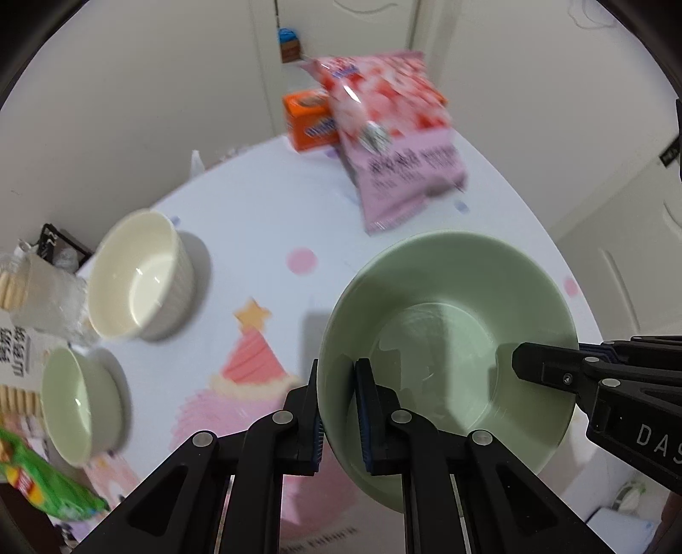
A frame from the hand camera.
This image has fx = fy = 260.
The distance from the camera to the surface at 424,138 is 7.1 in.
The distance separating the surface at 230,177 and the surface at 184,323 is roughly 6.5 in.
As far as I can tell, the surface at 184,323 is 8.0 in from the camera.
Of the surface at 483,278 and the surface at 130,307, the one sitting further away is the surface at 130,307.
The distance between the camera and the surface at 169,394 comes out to 7.3 in.
